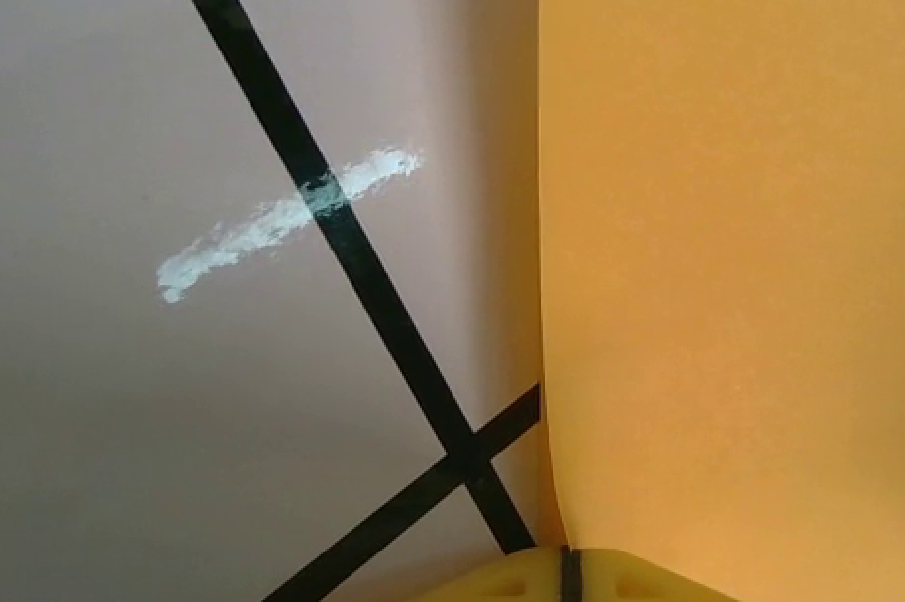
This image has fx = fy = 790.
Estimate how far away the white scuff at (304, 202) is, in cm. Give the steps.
Real size ≈ 2.7 cm
Endpoints: (159, 283), (401, 150)
Apparent size = √((401 - 159)² + (283 - 150)²) = 276 px
Depth = focal length · real size / apparent size = 790 · 2.7 / 276 = 7.7 cm
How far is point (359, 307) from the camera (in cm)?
8.1
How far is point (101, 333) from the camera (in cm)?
6.7
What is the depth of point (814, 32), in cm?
11.7
